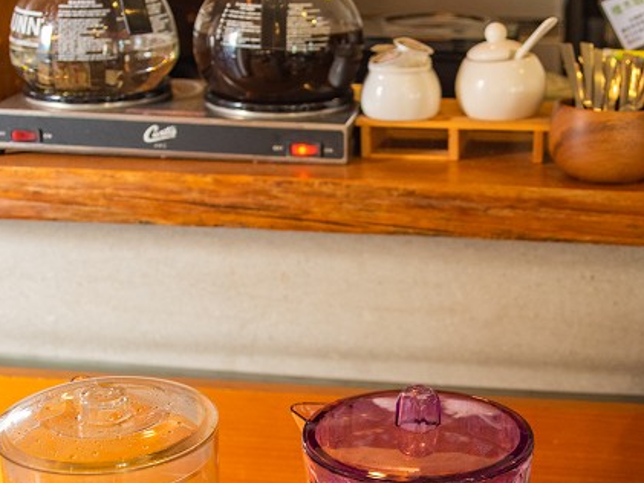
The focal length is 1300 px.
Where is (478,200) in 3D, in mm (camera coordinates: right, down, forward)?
(156, -40, 1290)

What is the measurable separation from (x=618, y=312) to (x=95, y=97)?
2.03 ft

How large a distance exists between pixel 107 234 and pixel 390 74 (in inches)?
15.1

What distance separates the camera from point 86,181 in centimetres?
137

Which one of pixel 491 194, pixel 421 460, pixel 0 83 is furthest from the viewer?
pixel 0 83

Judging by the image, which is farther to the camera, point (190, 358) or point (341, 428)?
point (190, 358)

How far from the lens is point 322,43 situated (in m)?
1.40

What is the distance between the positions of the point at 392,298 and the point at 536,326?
0.54 ft

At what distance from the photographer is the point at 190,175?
4.42 feet

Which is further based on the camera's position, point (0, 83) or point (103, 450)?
point (0, 83)

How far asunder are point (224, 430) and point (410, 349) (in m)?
0.23

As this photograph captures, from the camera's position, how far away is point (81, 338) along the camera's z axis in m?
1.55

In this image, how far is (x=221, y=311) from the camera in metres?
1.50

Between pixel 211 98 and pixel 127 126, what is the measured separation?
100 millimetres

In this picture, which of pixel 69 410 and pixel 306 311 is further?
pixel 306 311

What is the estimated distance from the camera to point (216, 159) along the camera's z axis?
140 cm

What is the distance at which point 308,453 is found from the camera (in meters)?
0.92

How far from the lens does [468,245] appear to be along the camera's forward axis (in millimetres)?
1425

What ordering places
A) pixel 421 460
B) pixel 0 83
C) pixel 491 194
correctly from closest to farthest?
pixel 421 460 < pixel 491 194 < pixel 0 83

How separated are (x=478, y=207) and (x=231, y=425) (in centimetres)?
38

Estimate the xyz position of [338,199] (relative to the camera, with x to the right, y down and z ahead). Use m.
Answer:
(0.02, -0.04, 1.32)

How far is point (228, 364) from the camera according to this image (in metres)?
1.52

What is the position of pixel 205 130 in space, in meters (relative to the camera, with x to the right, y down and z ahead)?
(-0.12, -0.12, 1.39)
